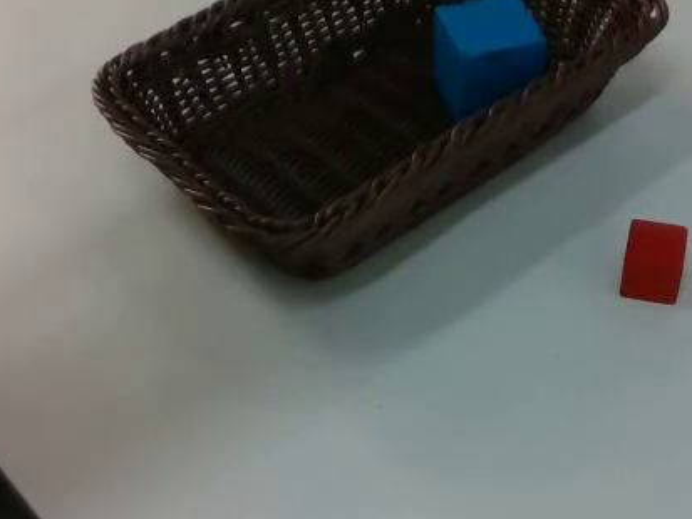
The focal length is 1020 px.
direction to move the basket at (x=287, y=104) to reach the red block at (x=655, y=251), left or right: right
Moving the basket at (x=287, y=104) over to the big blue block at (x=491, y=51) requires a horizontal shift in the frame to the right.
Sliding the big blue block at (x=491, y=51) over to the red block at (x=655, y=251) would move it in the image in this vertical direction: down.
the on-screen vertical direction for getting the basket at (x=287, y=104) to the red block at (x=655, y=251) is down
